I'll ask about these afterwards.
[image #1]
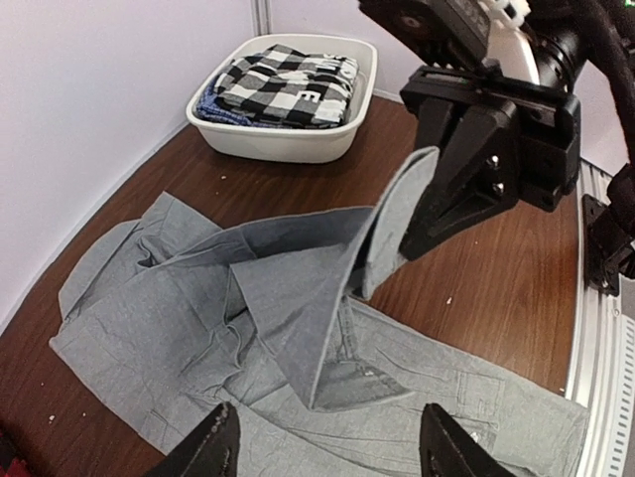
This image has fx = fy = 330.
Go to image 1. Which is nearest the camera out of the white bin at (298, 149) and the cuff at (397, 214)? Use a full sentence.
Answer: Comparing how far the white bin at (298, 149) and the cuff at (397, 214) are from the camera, the nearer is the cuff.
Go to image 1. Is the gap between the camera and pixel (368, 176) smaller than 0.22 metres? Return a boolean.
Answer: false
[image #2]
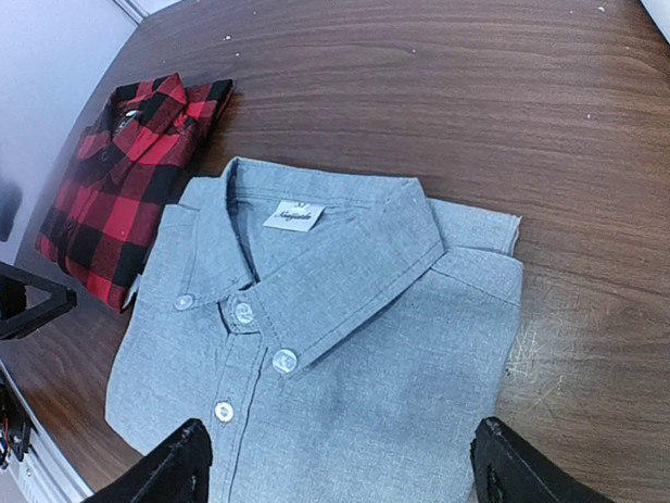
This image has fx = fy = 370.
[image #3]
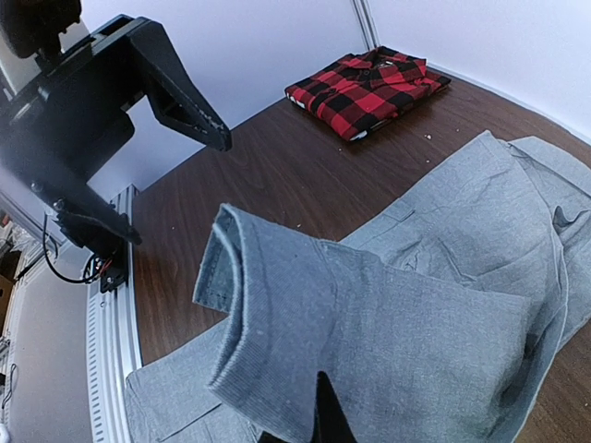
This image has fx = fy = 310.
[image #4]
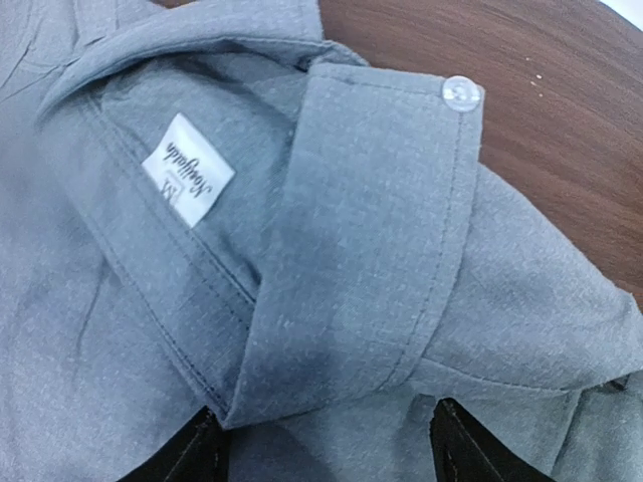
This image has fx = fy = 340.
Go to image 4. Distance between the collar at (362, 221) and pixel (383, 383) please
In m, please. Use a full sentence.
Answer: Measured point to point, the collar at (362, 221) and pixel (383, 383) are 0.044 metres apart.
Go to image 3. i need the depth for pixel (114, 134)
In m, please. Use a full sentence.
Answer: From where the picture was taken, pixel (114, 134) is about 0.161 metres away.
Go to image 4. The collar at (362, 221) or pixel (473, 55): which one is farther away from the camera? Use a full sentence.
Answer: Comparing pixel (473, 55) and the collar at (362, 221), the more distant object is pixel (473, 55).
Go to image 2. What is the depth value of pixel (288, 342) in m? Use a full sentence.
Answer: Pixel (288, 342) is at a depth of 0.176 metres.
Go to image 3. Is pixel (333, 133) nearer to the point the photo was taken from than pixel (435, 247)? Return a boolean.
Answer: false
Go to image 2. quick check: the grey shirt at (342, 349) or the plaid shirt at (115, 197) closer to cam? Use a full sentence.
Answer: The grey shirt at (342, 349) and the plaid shirt at (115, 197) differ in depth, and the closer of them is the grey shirt.
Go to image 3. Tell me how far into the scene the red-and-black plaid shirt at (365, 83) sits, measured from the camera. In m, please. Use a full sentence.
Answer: Relative to the camera, the red-and-black plaid shirt at (365, 83) sits at a depth of 0.526 metres.
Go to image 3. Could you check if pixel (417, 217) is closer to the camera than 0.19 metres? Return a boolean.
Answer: false
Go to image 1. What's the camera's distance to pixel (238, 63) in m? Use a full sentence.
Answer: The depth of pixel (238, 63) is 0.538 metres.
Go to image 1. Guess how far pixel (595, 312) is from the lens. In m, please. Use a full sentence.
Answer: Looking through the camera, pixel (595, 312) is about 0.354 metres away.
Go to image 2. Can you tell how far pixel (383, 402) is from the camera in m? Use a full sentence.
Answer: Seen from the camera, pixel (383, 402) lies at a depth of 0.171 metres.
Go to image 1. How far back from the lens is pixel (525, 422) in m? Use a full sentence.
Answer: In camera coordinates, pixel (525, 422) has a depth of 0.276 metres.
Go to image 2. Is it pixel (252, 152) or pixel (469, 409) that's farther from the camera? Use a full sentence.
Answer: Of the pair pixel (252, 152) and pixel (469, 409), the one farther out is pixel (252, 152).
